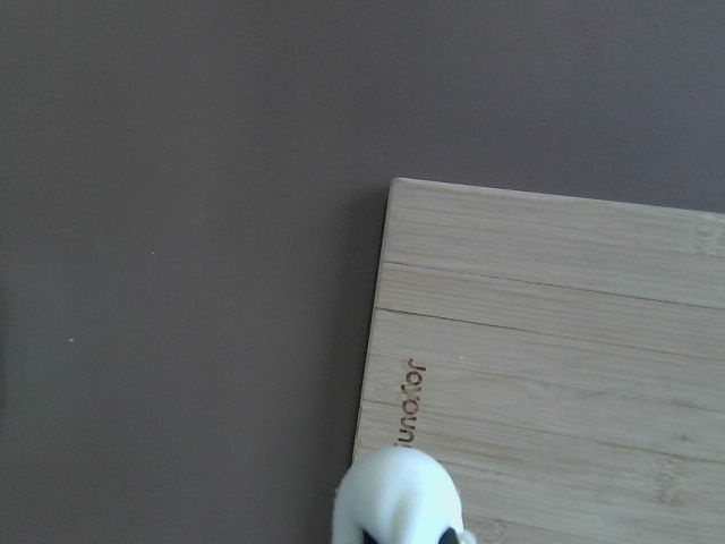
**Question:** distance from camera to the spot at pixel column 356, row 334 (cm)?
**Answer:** 27.0 centimeters

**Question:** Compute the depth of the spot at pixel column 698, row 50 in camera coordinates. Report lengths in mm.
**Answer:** 245 millimeters

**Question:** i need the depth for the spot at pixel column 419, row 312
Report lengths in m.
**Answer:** 0.256 meters

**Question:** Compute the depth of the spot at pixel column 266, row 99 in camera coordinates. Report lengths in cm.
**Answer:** 27.3 centimeters

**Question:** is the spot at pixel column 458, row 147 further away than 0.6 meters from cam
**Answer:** no

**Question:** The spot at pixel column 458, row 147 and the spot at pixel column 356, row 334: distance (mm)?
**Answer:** 108 millimeters

